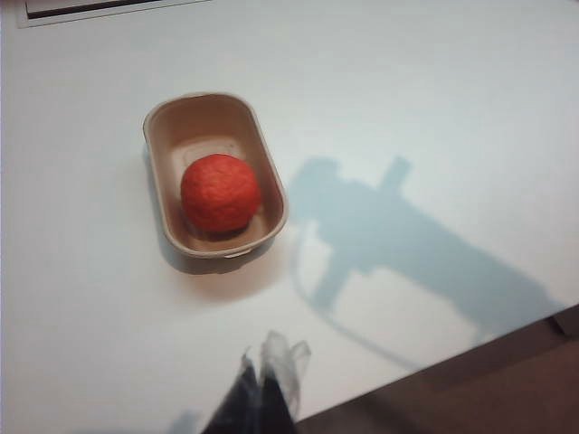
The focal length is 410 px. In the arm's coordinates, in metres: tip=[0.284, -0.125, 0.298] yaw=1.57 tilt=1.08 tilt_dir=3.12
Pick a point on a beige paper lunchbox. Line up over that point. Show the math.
Beige paper lunchbox: pixel (190, 127)
Going straight down, the gripper lands: below the picture
Error right in the picture ≈ -0.101 m
Error up in the picture ≈ 0.311 m
Picture right, in the arm's axes = (cos(yaw), sin(yaw)) = (cos(1.57), sin(1.57)) = (0.001, 1.000)
Picture up, in the arm's axes = (-sin(yaw), cos(yaw)) = (-1.000, 0.001)
Move = error right × picture right + error up × picture up = -0.101 × (0.001, 1.000) + 0.311 × (-1.000, 0.001) = (-0.311, -0.101) m
New position = tip + move = (0.284, -0.125) + (-0.311, -0.101) = (-0.027, -0.226) m
Length of the move = √((-0.311)² + (-0.101)²) = 0.327 m
Already lined up (within 0.02 m)? 0.327 ≥ 0.02, so no
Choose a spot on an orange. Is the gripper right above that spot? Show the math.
Orange: pixel (220, 190)
Going straight down, the gripper lands: below the picture
Error right in the picture ≈ -0.051 m
Error up in the picture ≈ 0.197 m
Picture right, in the arm's axes = (cos(yaw), sin(yaw)) = (cos(1.57), sin(1.57)) = (0.001, 1.000)
Picture up, in the arm's axes = (-sin(yaw), cos(yaw)) = (-1.000, 0.001)
Move = error right × picture right + error up × picture up = -0.051 × (0.001, 1.000) + 0.197 × (-1.000, 0.001) = (-0.197, -0.051) m
New position = tip + move = (0.284, -0.125) + (-0.197, -0.051) = (0.087, -0.176) m
Length of the move = √((-0.197)² + (-0.051)²) = 0.203 m
Lined up (within 0.02 m)? 0.203 ≥ 0.02, so no
